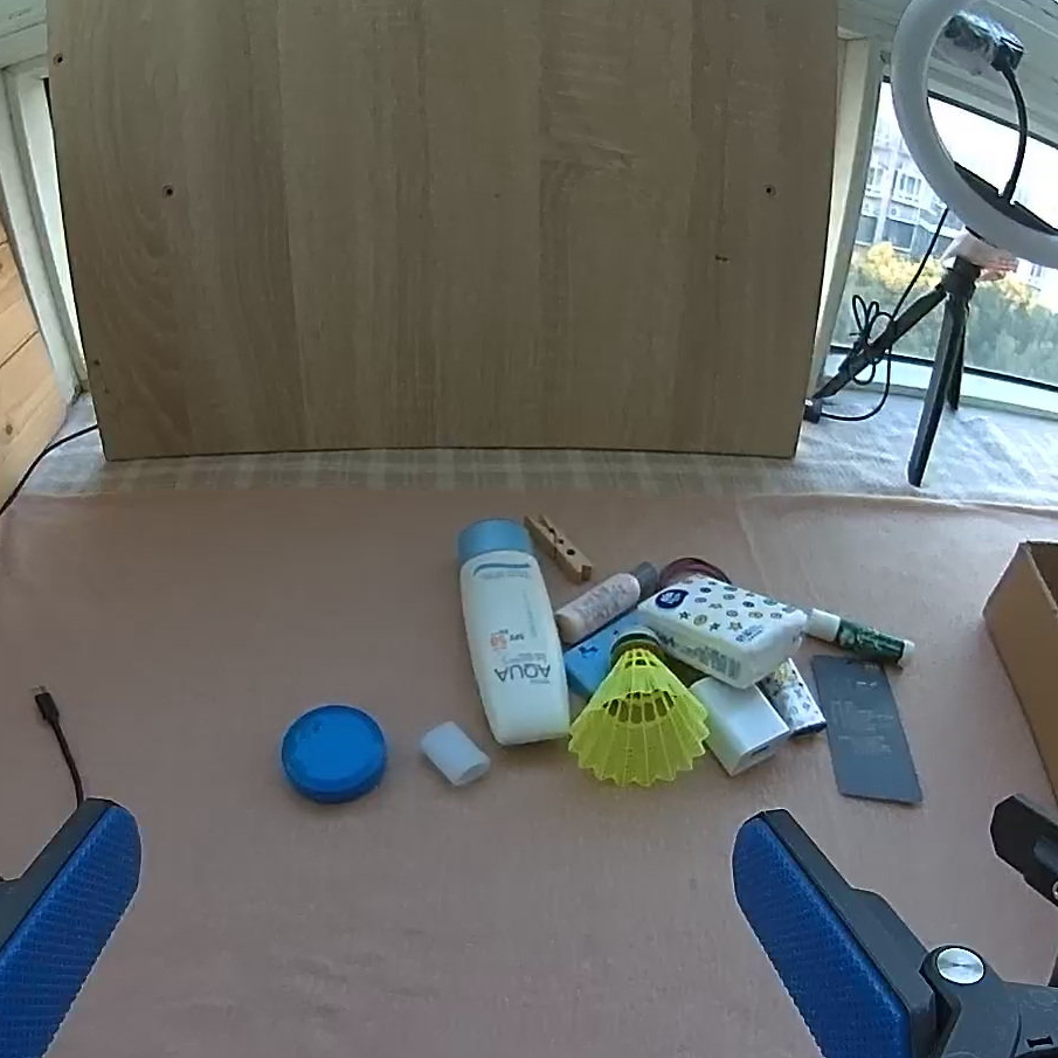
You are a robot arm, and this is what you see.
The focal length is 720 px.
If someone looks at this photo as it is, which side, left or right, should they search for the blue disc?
left
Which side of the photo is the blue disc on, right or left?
left
